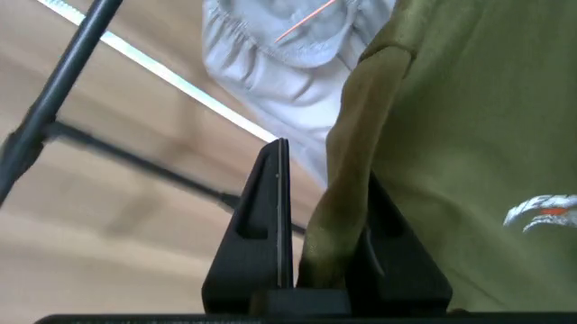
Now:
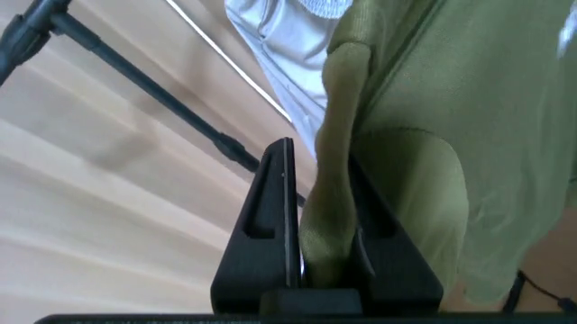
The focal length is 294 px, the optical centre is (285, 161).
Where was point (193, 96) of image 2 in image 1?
[190, 149]
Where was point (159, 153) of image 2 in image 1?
[166, 210]
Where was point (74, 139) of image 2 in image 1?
[82, 214]
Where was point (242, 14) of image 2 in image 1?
[223, 72]
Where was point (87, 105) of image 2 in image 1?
[89, 181]
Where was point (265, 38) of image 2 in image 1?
[250, 88]
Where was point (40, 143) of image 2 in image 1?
[50, 226]
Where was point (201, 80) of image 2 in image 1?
[195, 132]
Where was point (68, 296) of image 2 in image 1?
out of view
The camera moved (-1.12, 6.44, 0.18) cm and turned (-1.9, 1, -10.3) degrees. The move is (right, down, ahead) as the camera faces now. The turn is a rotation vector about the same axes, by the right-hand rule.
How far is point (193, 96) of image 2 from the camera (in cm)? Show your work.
Same point in image 1: (190, 149)
Lens distortion: small
Corrected for the turn = (190, 149) rotated by (1.9, -1, 10.3) degrees = (189, 122)
Shift in y = 122 - 96 = 26 px
Pixels from centre = 122 - 161 = -39 px
Depth = (focal length * move down - pixels from centre * move ahead) / shift = (294 * 6.44 - (-39) * 0.18) / 26 = (1893.36 - (-7.02)) / 26 = 1900.38 / 26 = 73.1 cm
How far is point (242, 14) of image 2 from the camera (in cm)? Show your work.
Same point in image 1: (223, 72)
Lens distortion: small
Corrected for the turn = (223, 72) rotated by (1.9, -1, 10.3) degrees = (235, 51)
Shift in y = 51 - 14 = 37 px
Pixels from centre = 51 - 161 = -110 px
Depth = (focal length * move down - pixels from centre * move ahead) / shift = (294 * 6.44 - (-110) * 0.18) / 37 = (1893.36 - (-19.8)) / 37 = 1913.16 / 37 = 51.7 cm
